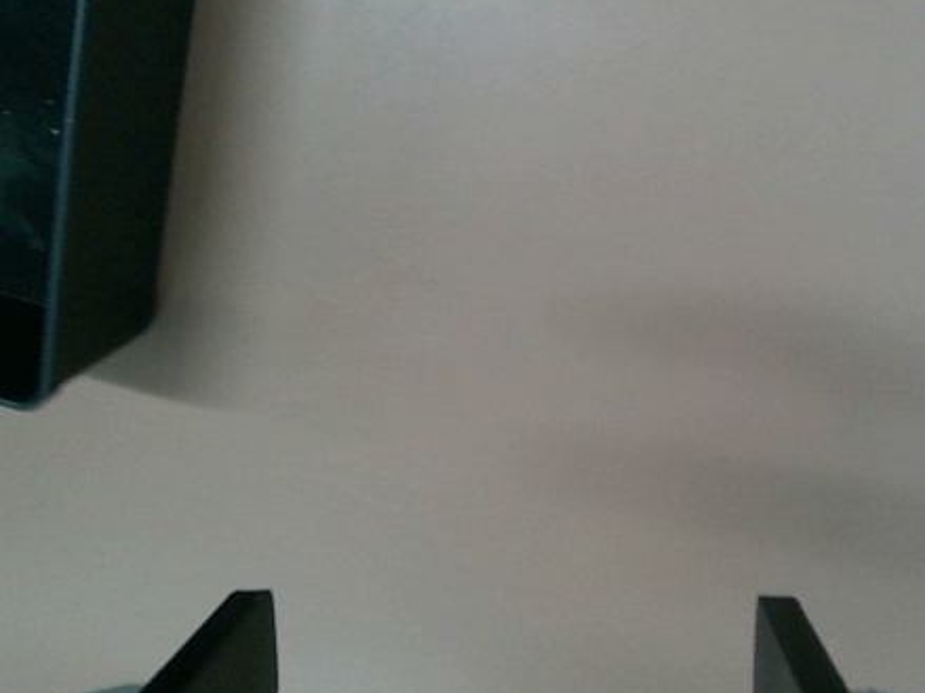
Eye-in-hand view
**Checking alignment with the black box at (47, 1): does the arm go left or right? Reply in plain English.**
Left, judging by the image.

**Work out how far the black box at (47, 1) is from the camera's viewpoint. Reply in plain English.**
It's roughly 432 mm from the lens.

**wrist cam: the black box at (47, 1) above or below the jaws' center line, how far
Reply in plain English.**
198 mm up in the tool frame.

